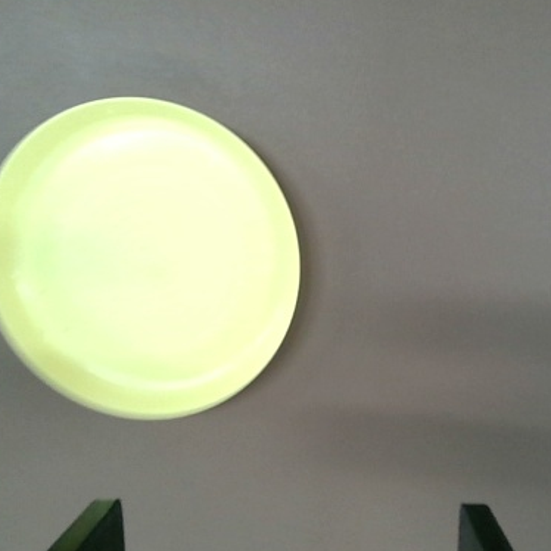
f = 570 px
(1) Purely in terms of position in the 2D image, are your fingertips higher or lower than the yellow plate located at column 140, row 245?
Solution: The fingertips are lower in the 2D image.
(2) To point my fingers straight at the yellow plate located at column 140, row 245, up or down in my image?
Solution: The gripper should go up.
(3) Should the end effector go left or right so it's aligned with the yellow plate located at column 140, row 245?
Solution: My answer: left.
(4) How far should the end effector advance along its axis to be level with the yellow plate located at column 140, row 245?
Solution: 186 mm along the approach axis.
